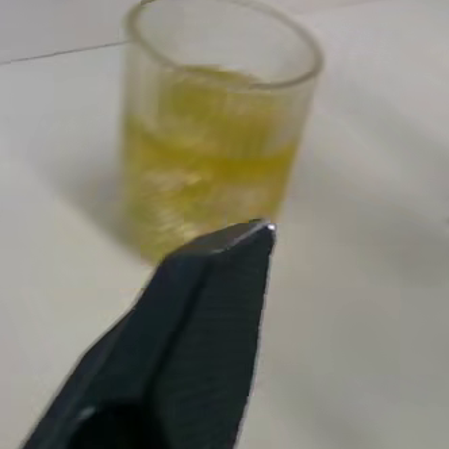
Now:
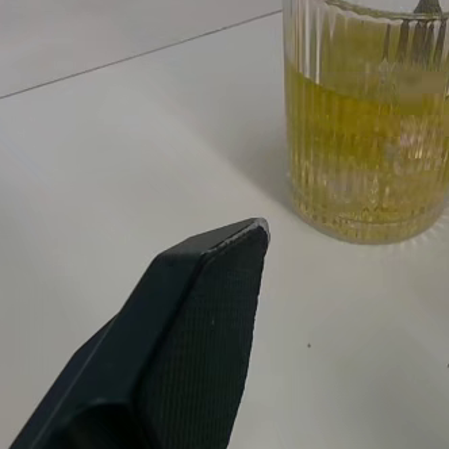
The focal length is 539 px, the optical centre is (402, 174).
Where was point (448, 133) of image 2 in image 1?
[273, 183]
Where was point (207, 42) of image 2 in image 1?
[46, 66]
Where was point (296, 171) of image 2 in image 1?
[129, 206]
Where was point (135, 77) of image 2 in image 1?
out of view
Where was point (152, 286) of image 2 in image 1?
on the gripper
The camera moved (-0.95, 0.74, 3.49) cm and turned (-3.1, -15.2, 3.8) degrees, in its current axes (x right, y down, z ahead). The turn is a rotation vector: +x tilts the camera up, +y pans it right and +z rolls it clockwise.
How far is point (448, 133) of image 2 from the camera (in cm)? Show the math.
Match in image 1: (273, 183)
Lens distortion: small
Without the rotation = (273, 183) rotated by (3.1, 15.2, -3.8) degrees = (418, 157)
Parallax in x = 418 - 448 = -30 px
Pixels from centre = 418 - 402 = 16 px
Depth = (focal length × move right - pixels from centre × move ahead) / parallax = (539 × (-0.95) - 16 × 3.49) / (-30) = (-512.05 - 55.84) / (-30) = -567.89 / (-30) = 18.9 cm
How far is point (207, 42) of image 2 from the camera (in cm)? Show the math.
Match in image 1: (46, 66)
Lens distortion: too large to triangulate
Depth by eye ≈ 30.4 cm
